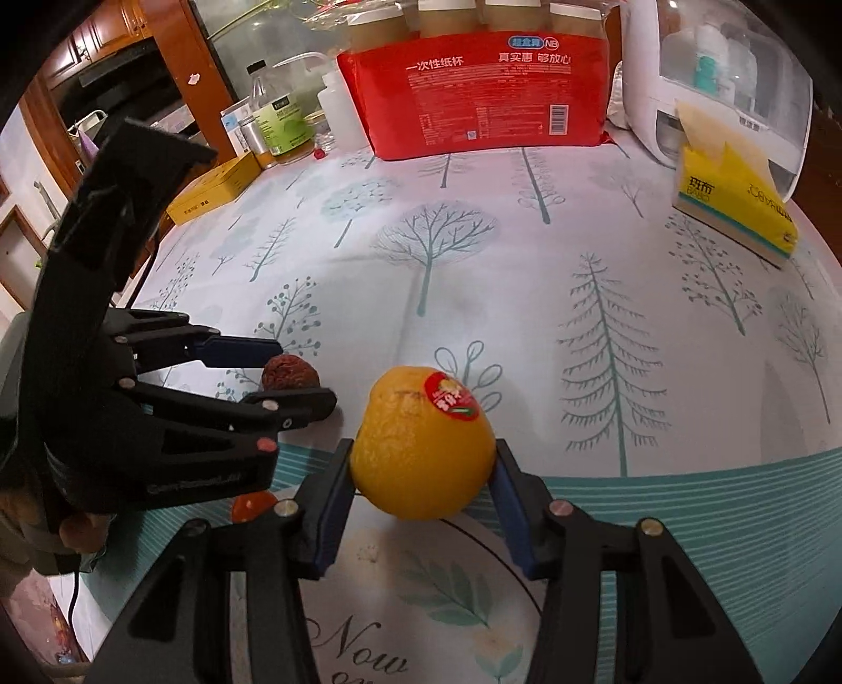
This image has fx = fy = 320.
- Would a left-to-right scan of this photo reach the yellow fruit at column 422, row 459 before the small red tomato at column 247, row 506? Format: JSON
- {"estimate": "no"}
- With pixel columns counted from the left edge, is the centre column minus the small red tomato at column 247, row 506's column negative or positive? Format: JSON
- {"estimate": "positive"}
